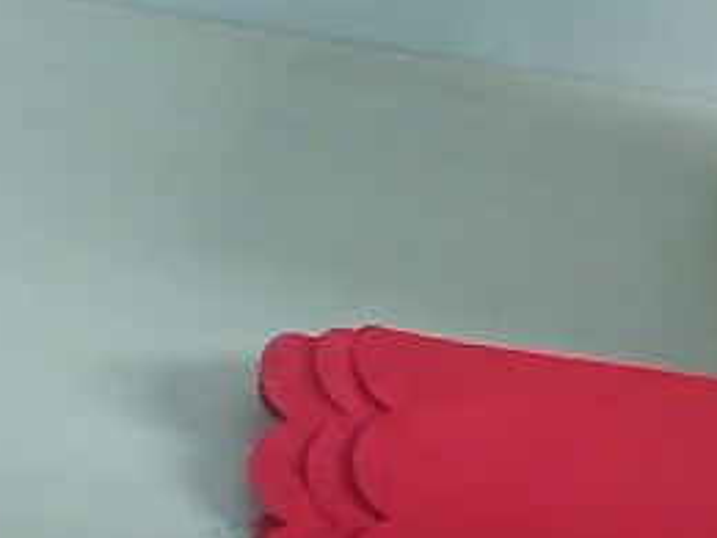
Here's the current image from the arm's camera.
whats closer to the camera the spot at column 346, row 473 or the spot at column 144, row 180
(a) the spot at column 346, row 473
(b) the spot at column 144, row 180
(a)
Depth order question: does the spot at column 326, row 131 come after the spot at column 166, row 304 going away from the camera?
(a) No
(b) Yes
(b)
Report the depth value at the spot at column 290, row 528.
(a) 642mm
(b) 209mm
(c) 367mm
(d) 120mm
(c)
Calculate the distance from the spot at column 144, row 180 to the spot at column 166, row 304.
(a) 116mm
(b) 83mm
(b)
the depth at the spot at column 81, row 1?
(a) 2700mm
(b) 656mm
(c) 1331mm
(d) 5481mm
(b)
Along the viewing direction, how far away is the spot at column 84, row 467?
(a) 96mm
(b) 241mm
(c) 382mm
(d) 152mm
(c)
